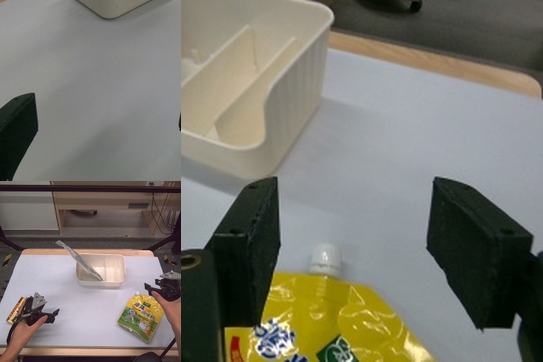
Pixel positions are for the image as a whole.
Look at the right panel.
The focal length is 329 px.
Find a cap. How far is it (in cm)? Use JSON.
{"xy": [325, 257], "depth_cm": 21.2}
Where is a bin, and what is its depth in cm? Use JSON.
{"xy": [287, 106], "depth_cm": 24.4}
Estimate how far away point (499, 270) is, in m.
0.07
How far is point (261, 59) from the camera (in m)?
0.34
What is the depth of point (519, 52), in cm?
146.0
